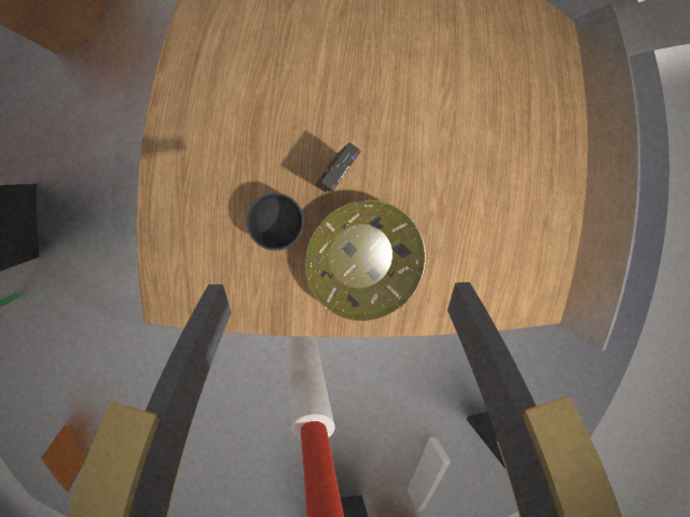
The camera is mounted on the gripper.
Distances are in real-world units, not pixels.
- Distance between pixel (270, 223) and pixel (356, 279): 17 cm
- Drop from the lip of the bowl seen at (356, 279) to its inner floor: 5 cm
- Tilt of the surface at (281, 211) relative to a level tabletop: 0 degrees
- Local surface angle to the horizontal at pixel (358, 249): 0 degrees
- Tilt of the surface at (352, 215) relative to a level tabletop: 48 degrees
